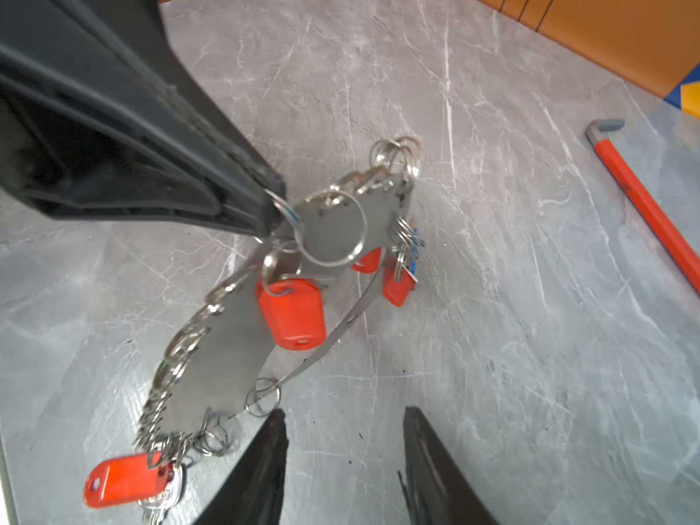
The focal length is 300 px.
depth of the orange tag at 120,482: 17.2 cm.
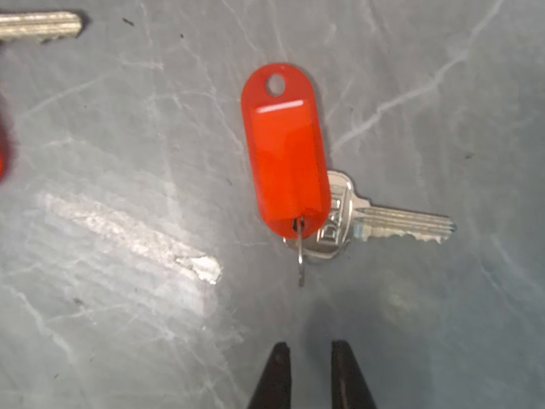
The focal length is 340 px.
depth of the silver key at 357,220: 10.7 cm.
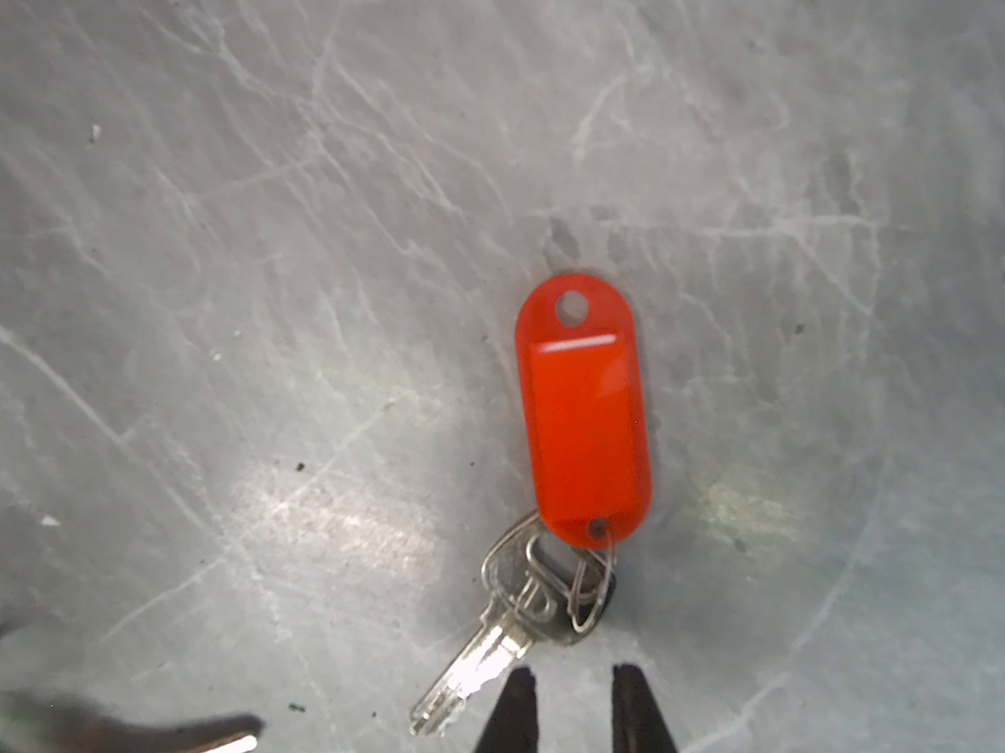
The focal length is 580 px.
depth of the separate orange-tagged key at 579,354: 10.4 cm.
